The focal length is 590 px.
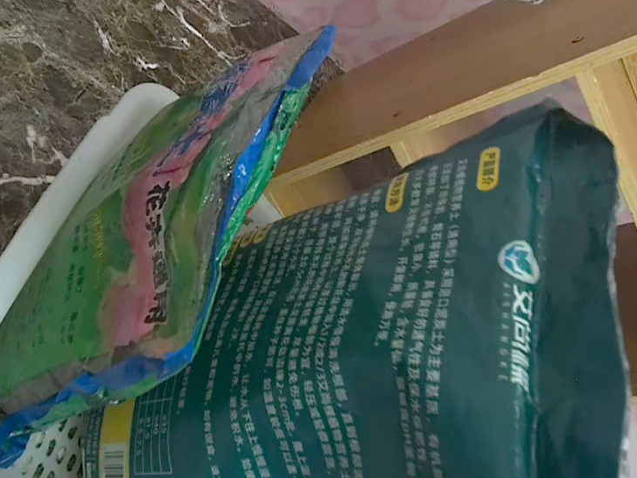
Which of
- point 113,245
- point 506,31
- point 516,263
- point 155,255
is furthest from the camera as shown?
point 506,31

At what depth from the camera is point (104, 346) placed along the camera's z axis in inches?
9.24

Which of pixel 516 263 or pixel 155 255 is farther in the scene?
pixel 155 255

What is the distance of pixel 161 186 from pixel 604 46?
34.6cm

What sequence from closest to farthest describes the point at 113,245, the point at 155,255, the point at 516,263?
the point at 516,263 < the point at 155,255 < the point at 113,245

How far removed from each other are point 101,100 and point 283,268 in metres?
0.290

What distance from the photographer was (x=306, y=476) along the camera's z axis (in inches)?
8.95

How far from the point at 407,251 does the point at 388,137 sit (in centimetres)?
33.0

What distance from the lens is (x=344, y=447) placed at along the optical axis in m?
0.215

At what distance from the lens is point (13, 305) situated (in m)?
0.275

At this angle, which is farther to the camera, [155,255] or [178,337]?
[155,255]

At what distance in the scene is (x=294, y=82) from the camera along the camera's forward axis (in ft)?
0.787

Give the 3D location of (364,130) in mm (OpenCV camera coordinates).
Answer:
(40, -100, 575)

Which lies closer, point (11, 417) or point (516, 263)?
point (516, 263)

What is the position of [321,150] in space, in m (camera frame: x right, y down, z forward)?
(-0.001, -0.087, 0.604)

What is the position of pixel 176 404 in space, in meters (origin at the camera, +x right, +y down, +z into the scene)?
(-0.067, 0.070, 0.269)

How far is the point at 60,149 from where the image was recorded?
427mm

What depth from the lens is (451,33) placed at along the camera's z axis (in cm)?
65.5

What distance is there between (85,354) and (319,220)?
118 mm

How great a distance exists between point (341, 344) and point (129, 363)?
0.082 m

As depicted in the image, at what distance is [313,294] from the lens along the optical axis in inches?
9.68

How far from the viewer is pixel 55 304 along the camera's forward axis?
0.865ft

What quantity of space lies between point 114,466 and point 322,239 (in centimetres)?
15.0
